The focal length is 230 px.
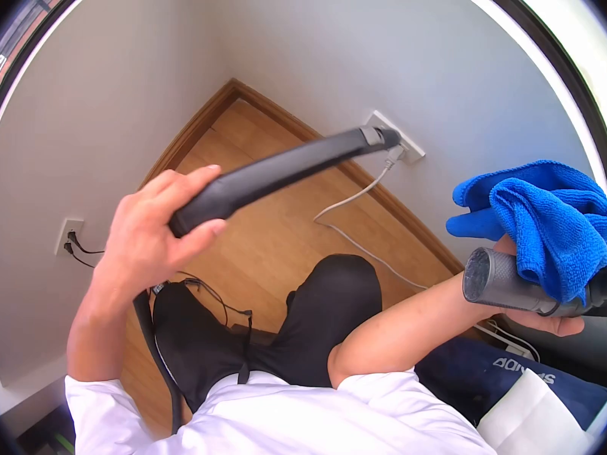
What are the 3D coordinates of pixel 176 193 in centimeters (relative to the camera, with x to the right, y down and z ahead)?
(-10.9, -3.0, 17.8)

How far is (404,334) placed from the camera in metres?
0.220

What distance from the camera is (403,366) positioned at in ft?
0.757

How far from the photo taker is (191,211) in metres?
0.199

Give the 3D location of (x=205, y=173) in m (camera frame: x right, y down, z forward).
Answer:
(-0.090, -0.050, 0.199)

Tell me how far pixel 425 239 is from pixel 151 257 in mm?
715

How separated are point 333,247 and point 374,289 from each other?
354 mm

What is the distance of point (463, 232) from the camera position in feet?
0.822

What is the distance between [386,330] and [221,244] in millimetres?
583

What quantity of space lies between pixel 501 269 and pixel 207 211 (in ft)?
0.789

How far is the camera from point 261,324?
693 mm

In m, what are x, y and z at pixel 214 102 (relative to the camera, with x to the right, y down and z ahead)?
(-0.287, -0.405, 0.639)

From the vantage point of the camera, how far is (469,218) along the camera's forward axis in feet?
0.752

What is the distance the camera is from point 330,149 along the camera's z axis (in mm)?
239

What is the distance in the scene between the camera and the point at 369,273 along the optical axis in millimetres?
383

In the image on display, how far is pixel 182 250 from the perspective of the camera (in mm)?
192

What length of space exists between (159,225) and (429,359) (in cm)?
68.3

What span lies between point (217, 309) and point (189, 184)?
1.999 ft
